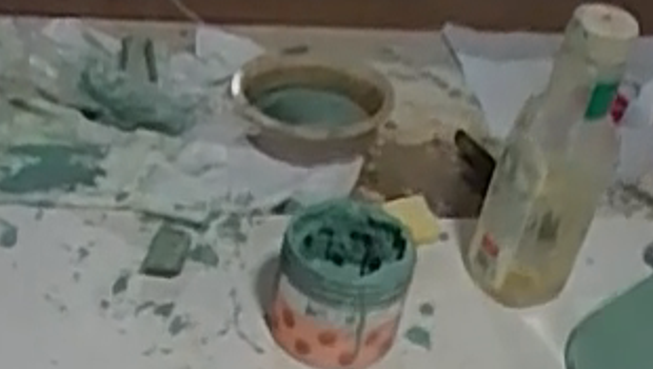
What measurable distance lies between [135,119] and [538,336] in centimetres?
33.1

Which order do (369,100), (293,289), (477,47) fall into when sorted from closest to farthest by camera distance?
(293,289) < (369,100) < (477,47)

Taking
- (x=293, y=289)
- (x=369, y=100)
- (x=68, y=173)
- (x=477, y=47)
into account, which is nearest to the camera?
(x=293, y=289)

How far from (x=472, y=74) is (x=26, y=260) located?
50.2cm

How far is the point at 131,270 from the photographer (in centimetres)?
75.2

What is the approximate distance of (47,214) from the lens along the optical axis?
78.2 centimetres

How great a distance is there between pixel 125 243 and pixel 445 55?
1.249ft

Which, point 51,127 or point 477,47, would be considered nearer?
point 51,127

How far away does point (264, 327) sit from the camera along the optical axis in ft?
2.46

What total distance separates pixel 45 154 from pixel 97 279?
0.15 metres

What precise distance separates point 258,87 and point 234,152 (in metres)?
0.07

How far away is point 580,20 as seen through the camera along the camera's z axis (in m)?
0.73

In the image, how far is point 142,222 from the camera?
30.95 inches

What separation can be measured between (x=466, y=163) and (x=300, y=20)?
0.22 meters

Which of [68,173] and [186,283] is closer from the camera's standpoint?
[186,283]

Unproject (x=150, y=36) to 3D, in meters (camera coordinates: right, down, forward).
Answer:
(-0.155, -0.130, 1.035)

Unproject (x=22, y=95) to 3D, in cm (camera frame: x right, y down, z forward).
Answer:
(-23.6, -6.9, 90.0)

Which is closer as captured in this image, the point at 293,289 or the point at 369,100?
the point at 293,289

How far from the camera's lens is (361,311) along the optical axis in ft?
2.26

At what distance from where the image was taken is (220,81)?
95.5 cm

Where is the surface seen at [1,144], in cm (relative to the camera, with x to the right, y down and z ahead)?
(-24.5, -3.1, 87.1)

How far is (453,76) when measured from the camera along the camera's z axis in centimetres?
101.3

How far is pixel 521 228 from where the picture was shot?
767 millimetres
